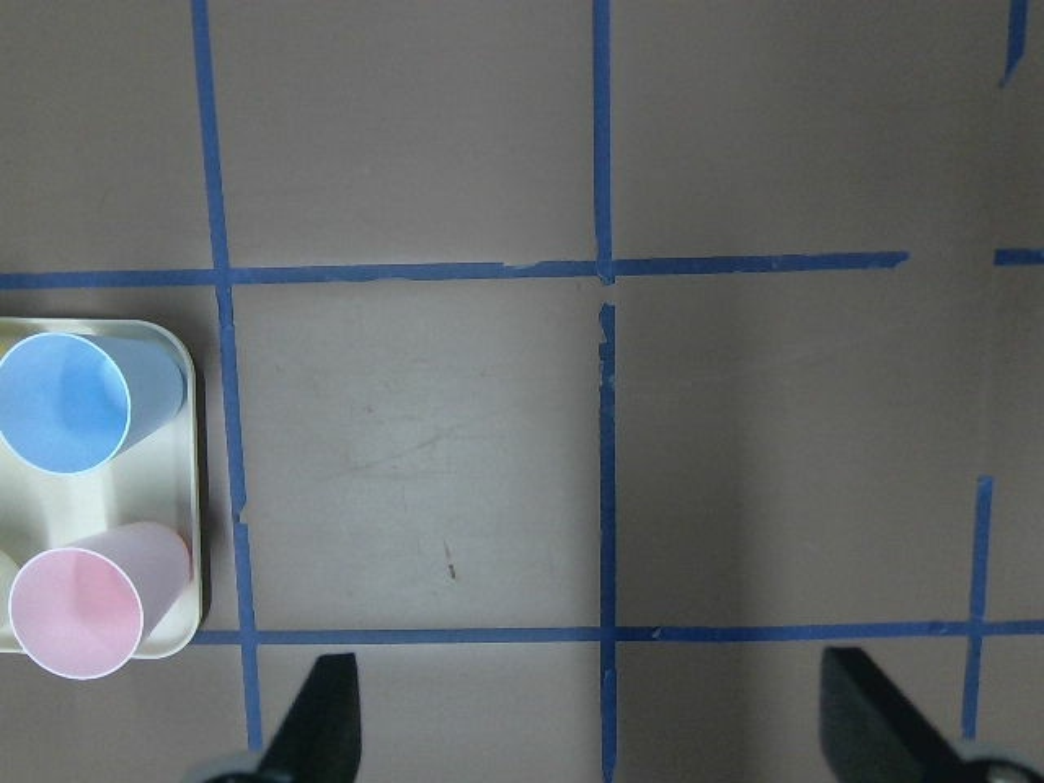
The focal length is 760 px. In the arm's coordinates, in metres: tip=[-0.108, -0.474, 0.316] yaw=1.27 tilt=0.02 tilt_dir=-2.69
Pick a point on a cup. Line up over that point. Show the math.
Cup: at (85, 602)
Going straight down, the gripper lands at: (558, 434)
Offset right in the image ≈ -0.293 m
Offset up in the image ≈ -0.092 m
Image right, in the arm's axes = (cos(yaw), sin(yaw)) = (cos(1.27), sin(1.27)) = (0.296, 0.955)
Image up, in the arm's axes = (-sin(yaw), cos(yaw)) = (-0.955, 0.296)
Move = offset right · image right + offset up · image up = -0.293 · (0.296, 0.955) + (-0.092) · (-0.955, 0.296) = (0.001, -0.307) m
Goal = tip + move = (-0.108, -0.474) + (0.001, -0.307) = (-0.107, -0.781) m
Distance to move = √(0.001² + (-0.307)²) = 0.307 m
Lined up already (within 0.02 m)? 0.307 ≥ 0.02, so no
